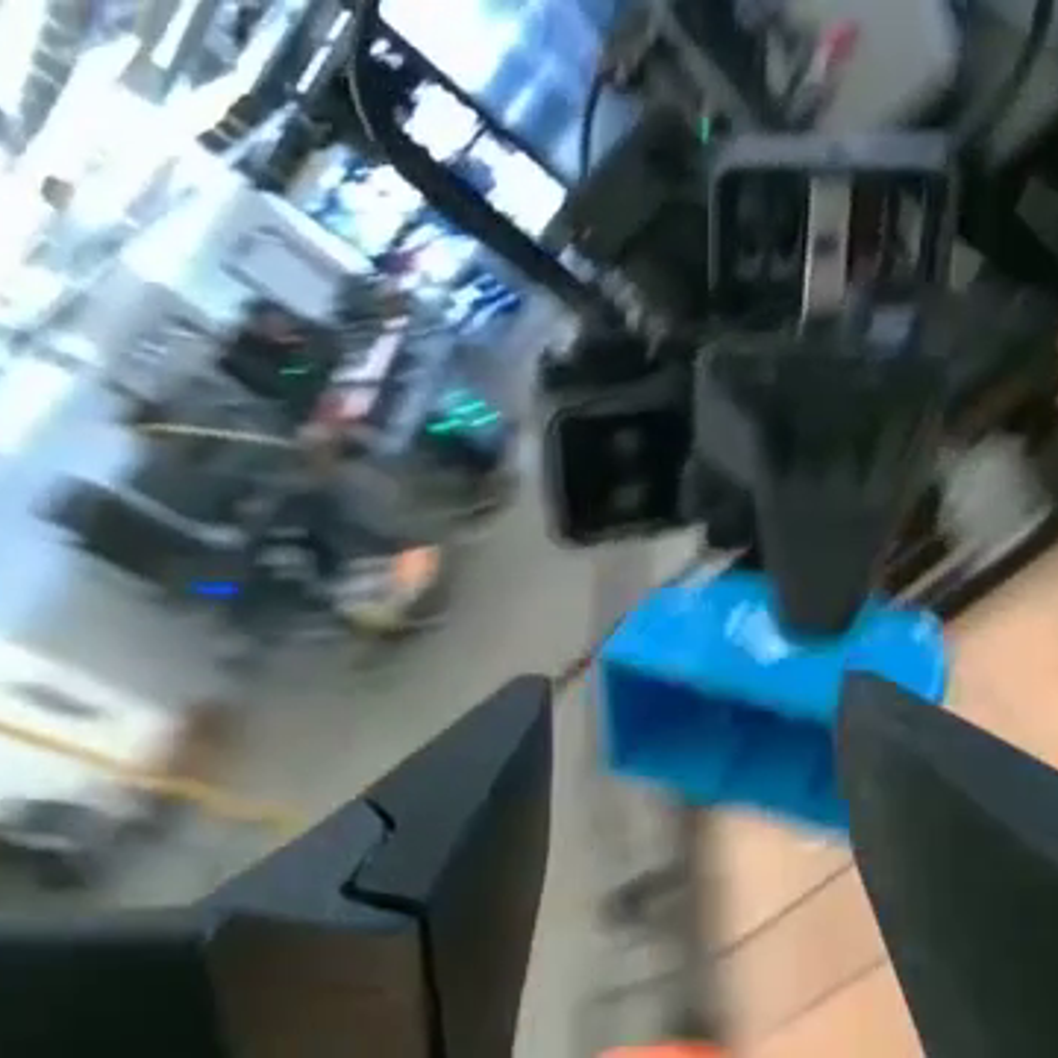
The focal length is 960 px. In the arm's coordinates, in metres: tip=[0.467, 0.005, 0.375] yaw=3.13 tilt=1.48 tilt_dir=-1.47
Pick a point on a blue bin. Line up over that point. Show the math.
Blue bin: at (718, 689)
Spot straight below the gripper: right of the picture
Offset right in the picture ~ -0.023 m
Offset up in the picture ~ 0.054 m
Picture right, in the arm's axes = (cos(yaw), sin(yaw)) = (cos(3.13), sin(3.13)) = (-1.000, 0.012)
Picture up, in the arm's axes = (-sin(yaw), cos(yaw)) = (-0.012, -1.000)
Move = offset right * picture right + offset up * picture up = -0.023 * (-1.000, 0.012) + 0.054 * (-0.012, -1.000) = (0.022, -0.054) m
Target = tip + move = (0.467, 0.005) + (0.022, -0.054) = (0.489, -0.049) m
Distance to move = sqrt(0.022**2 + (-0.054)**2) = 0.058 m
Already lined up (within 0.02 m)? 0.058 >= 0.02, so no
